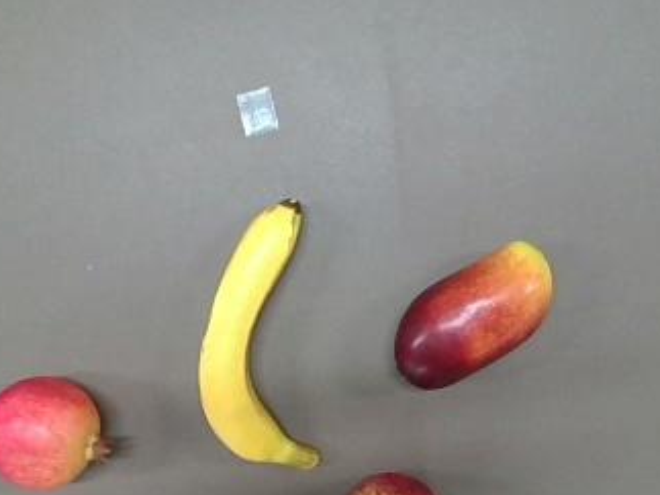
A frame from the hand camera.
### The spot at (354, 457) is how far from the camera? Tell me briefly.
56.7 centimetres from the camera.

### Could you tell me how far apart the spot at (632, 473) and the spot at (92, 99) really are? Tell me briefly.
~46.7 centimetres

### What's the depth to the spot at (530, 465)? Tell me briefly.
Looks like 56.6 centimetres.

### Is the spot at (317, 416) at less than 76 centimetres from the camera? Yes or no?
yes

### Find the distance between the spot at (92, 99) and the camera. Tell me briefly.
Depth: 55.8 centimetres.

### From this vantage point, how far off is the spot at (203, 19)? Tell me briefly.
Roughly 55.5 centimetres from the viewpoint.

